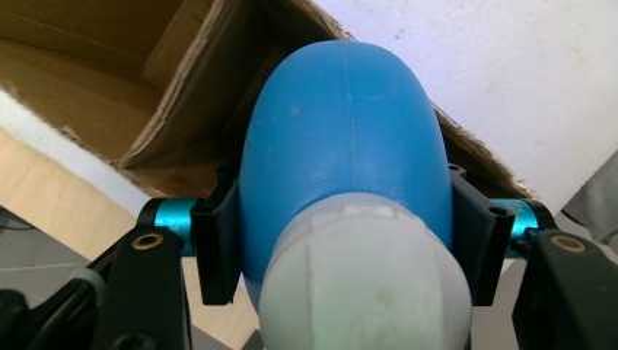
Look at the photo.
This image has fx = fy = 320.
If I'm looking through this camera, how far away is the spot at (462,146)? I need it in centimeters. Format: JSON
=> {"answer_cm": 11.7}
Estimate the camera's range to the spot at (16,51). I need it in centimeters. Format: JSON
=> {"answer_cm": 15.4}
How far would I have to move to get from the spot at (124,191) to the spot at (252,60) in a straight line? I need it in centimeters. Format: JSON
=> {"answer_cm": 19.6}
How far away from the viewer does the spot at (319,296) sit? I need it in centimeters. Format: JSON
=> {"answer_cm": 5.3}
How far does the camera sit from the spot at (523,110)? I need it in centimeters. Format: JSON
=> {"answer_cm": 27.8}
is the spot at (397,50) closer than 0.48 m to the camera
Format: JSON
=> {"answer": true}
